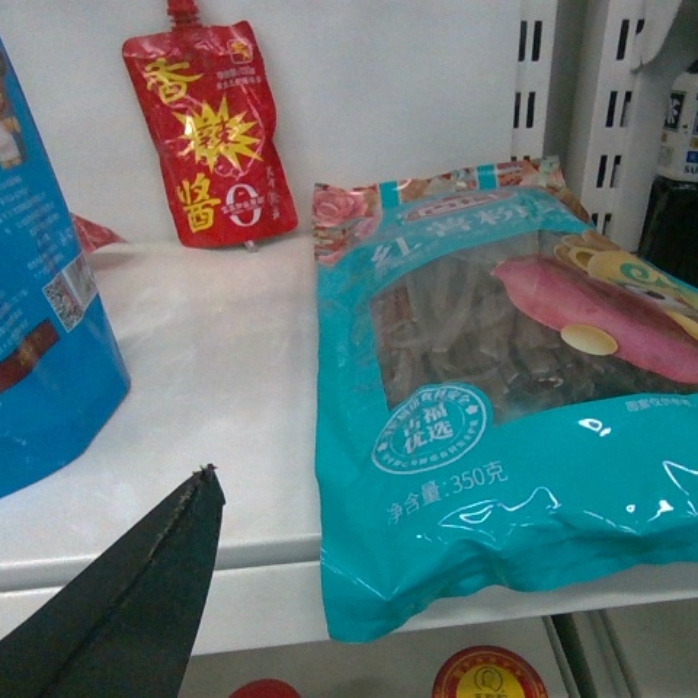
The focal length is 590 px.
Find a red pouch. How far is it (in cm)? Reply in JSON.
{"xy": [210, 130], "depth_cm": 42.0}
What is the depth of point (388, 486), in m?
0.185
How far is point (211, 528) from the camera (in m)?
0.095
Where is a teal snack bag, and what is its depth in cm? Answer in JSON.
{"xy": [553, 393], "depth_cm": 19.9}
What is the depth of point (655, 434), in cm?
18.0
